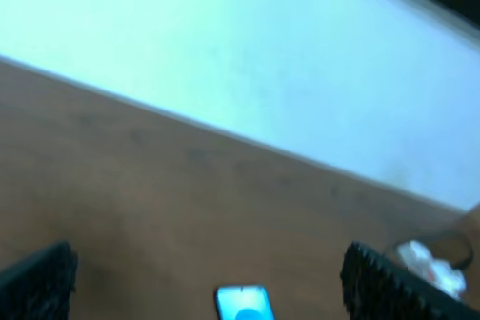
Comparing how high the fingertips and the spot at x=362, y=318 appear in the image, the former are higher.
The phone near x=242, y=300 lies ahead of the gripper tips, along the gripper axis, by 19.0cm.
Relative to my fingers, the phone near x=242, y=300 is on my right.
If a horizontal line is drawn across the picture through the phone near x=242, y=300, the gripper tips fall above it.
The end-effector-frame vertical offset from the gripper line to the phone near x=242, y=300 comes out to 26.6cm down.
